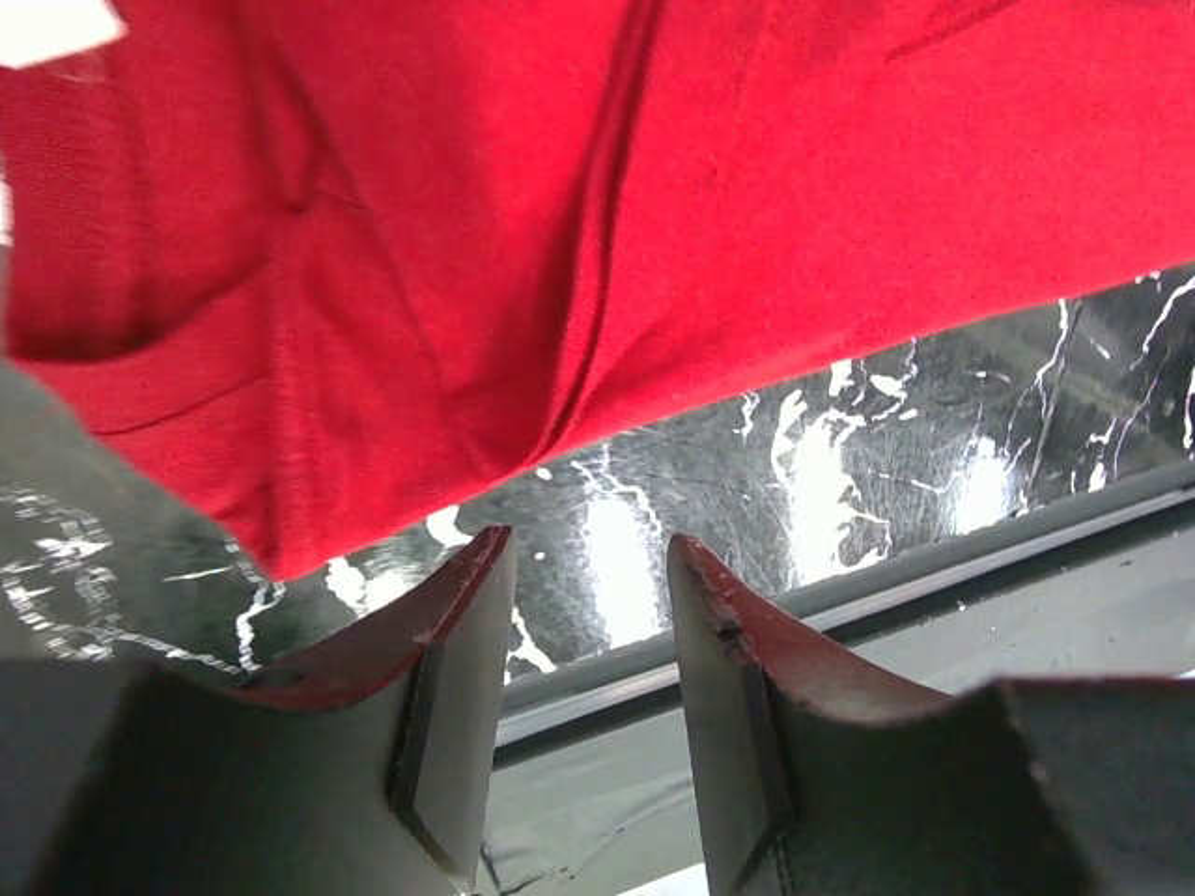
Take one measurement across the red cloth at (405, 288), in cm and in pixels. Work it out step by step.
Actual size ≈ 27.5 cm
Endpoints: (12, 288), (1093, 288)
Size in pixels = 1093 − 12 = 1081 px
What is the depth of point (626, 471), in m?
0.216
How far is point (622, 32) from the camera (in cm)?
14.3
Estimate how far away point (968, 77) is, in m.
0.172
